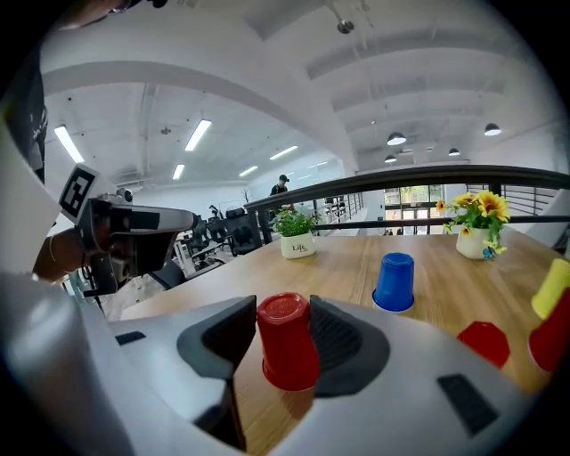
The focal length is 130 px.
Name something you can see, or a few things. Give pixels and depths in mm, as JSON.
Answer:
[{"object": "upturned red cup", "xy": [288, 343], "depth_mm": 86}, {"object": "wooden table", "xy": [352, 259], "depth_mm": 357}]

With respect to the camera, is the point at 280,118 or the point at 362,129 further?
the point at 362,129

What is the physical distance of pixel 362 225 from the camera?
2.061 ft

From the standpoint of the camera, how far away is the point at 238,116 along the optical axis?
2.545 meters

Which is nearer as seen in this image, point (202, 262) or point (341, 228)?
point (341, 228)

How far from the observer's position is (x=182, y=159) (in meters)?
3.421

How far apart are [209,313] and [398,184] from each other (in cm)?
71.1

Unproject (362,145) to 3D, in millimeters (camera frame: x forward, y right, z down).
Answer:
(4360, 3146, -3448)

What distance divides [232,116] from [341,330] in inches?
154.54

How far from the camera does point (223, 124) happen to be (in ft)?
8.735

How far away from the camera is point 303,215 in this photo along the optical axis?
0.427 meters

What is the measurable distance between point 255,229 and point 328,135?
2.865m

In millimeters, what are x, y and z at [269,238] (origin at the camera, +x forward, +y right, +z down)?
(1070, -116, 50)

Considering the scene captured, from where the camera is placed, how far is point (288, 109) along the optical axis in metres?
1.403

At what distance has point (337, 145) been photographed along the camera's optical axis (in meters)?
3.147

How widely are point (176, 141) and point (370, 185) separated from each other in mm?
4464

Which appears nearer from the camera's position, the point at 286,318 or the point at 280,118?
the point at 286,318

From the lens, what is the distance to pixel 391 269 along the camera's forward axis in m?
0.162
